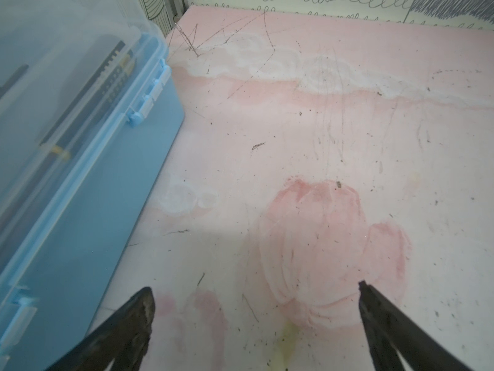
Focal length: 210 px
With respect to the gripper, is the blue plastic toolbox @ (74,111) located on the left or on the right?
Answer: left
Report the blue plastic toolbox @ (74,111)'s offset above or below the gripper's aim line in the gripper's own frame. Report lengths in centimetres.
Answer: 6.7 up
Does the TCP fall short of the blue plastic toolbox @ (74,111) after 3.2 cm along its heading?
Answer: yes
